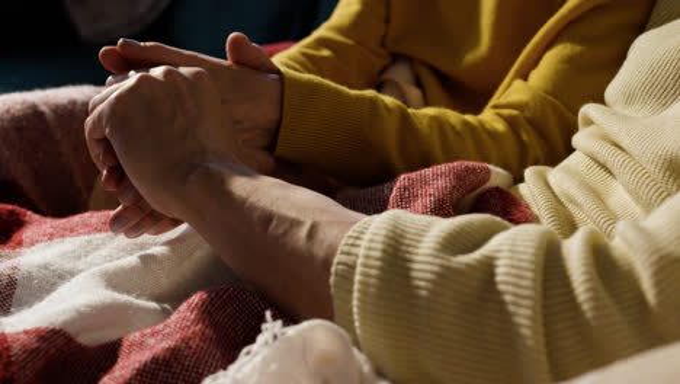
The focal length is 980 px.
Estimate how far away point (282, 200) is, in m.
0.913
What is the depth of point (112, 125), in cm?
102.7
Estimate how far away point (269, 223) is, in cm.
89.5
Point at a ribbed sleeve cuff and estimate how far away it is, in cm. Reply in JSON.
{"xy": [347, 275], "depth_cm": 80.9}
